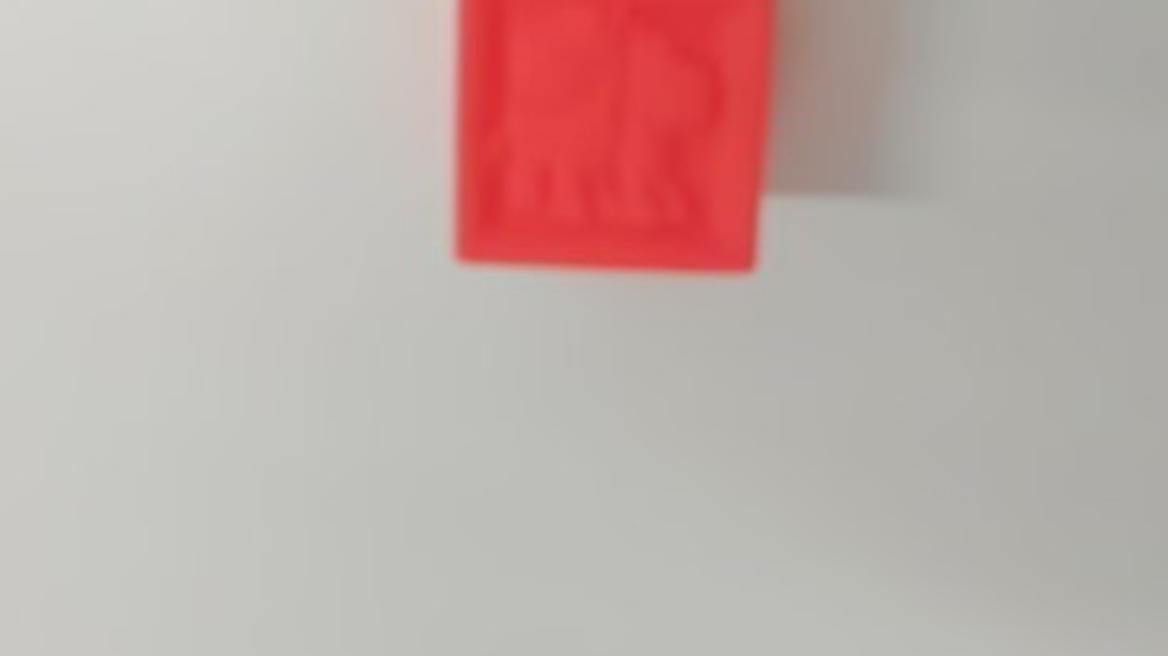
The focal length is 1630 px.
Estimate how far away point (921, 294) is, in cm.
34.1
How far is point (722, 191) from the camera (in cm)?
28.4
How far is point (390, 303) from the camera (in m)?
0.342
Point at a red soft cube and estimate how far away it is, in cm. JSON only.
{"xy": [616, 46], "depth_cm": 27.7}
